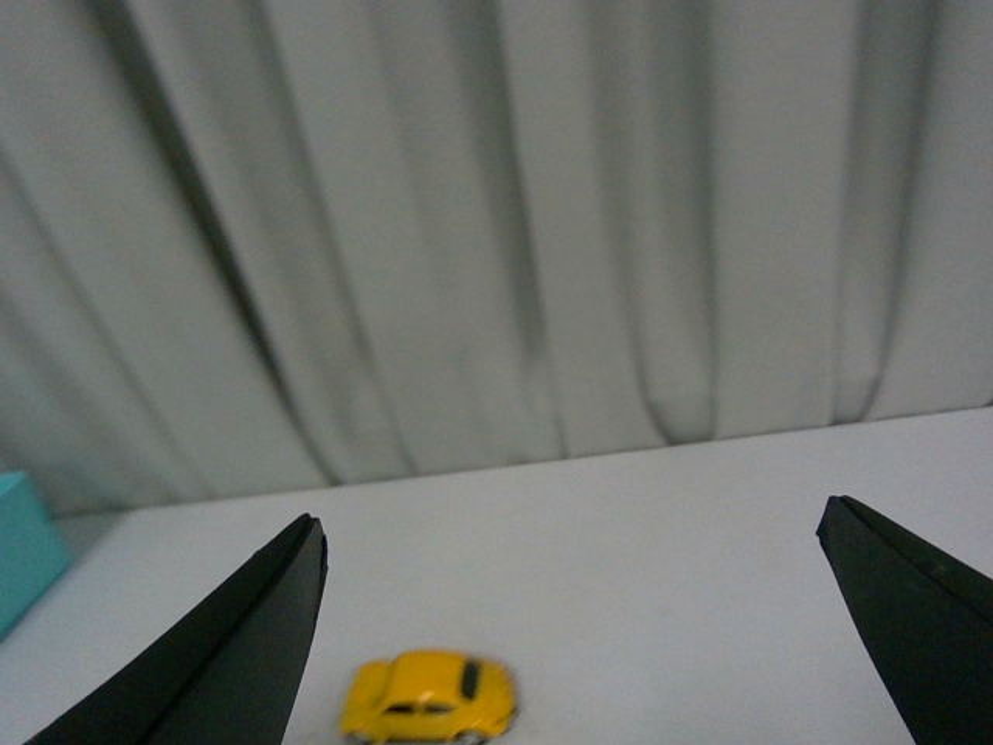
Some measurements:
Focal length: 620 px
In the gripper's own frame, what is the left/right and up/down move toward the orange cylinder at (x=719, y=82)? not in frame
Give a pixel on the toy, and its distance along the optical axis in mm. (x=430, y=696), 355 millimeters
